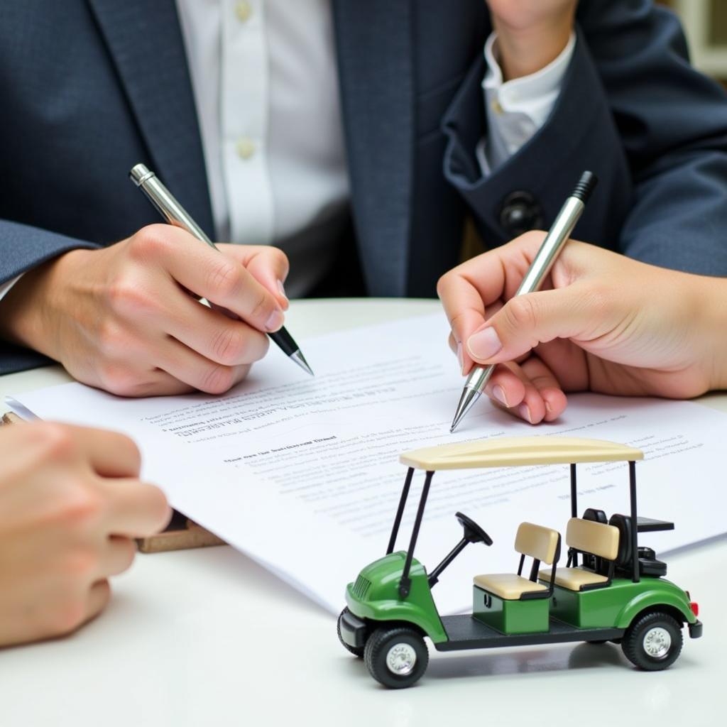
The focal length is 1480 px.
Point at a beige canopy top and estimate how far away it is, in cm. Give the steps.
Position in the image: (517, 454)
Endpoints: (399, 458), (639, 449)
Size in pixels = √((639 − 399)² + (458 − 449)²) = 240 px
Physical size ≈ 8.2 cm
Distance = focal length × physical size / size in pixels = 1480 × 8.2 / 240 = 50.6 cm
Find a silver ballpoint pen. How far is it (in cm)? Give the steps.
Position in the image: (534, 278)
Endpoints: (451, 431), (591, 172)
Size in pixels = √((591 − 451)² + (431 − 172)²) = 294 px
Physical size ≈ 15.8 cm
Distance = focal length × physical size / size in pixels = 1480 × 15.8 / 294 = 79.5 cm
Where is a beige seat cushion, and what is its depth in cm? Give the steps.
Position in the image: (507, 585)
Endpoints: (474, 580), (547, 589)
Size in pixels = √((547 − 474)² + (589 − 580)²) = 74 px
Physical size ≈ 2.6 cm
Distance = focal length × physical size / size in pixels = 1480 × 2.6 / 74 = 52.0 cm
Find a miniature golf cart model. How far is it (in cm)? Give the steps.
Position in the image: (524, 596)
Endpoints: (346, 596), (661, 561)
Size in pixels = √((661 − 346)² + (596 − 561)²) = 317 px
Physical size ≈ 11.0 cm
Distance = focal length × physical size / size in pixels = 1480 × 11.0 / 317 = 51.4 cm
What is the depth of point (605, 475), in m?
0.68
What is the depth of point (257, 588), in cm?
58.9
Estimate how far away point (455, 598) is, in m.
0.57
